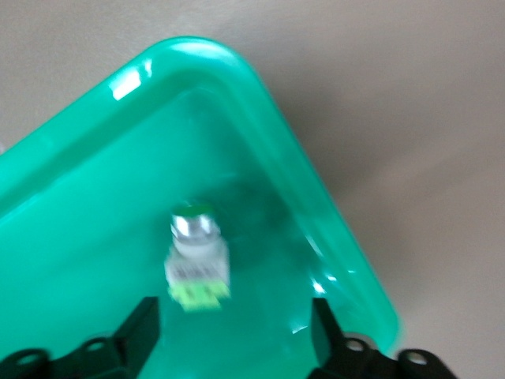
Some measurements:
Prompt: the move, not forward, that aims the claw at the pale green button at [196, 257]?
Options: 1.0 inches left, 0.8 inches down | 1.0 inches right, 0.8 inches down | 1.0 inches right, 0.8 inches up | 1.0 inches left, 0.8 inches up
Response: 1.0 inches left, 0.8 inches up

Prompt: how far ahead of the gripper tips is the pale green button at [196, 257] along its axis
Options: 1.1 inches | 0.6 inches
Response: 1.1 inches

